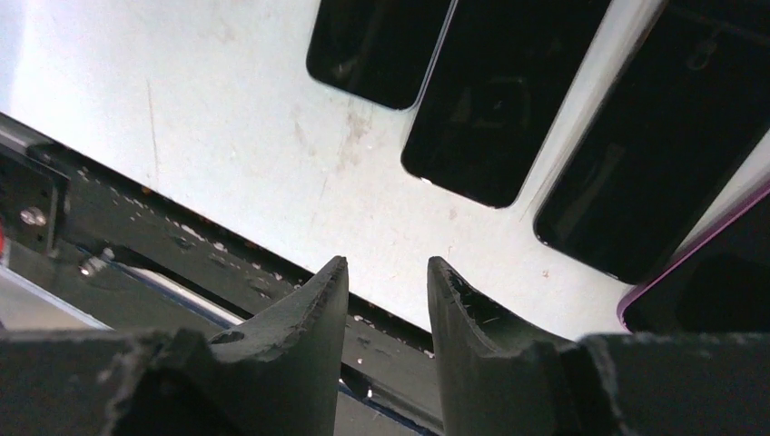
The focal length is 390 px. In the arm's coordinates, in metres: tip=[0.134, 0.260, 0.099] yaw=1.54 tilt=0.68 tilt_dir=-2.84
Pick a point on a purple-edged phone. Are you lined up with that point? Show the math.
Purple-edged phone: pixel (709, 294)
Spot straight below the gripper: (427, 210)
Error right in the image ≈ 0.153 m
Error up in the image ≈ -0.038 m
Image right, in the arm's axes = (cos(yaw), sin(yaw)) = (cos(1.54), sin(1.54)) = (0.031, 1.000)
Image up, in the arm's axes = (-sin(yaw), cos(yaw)) = (-1.000, 0.031)
Move = error right × image right + error up × image up = 0.153 × (0.031, 1.000) + (-0.038) × (-1.000, 0.031) = (0.043, 0.152) m
Goal = tip + move = (0.134, 0.260) + (0.043, 0.152) = (0.177, 0.412) m
Distance to move = √(0.043² + 0.152²) = 0.158 m
Lined up (within 0.02 m)? 0.158 ≥ 0.02, so no
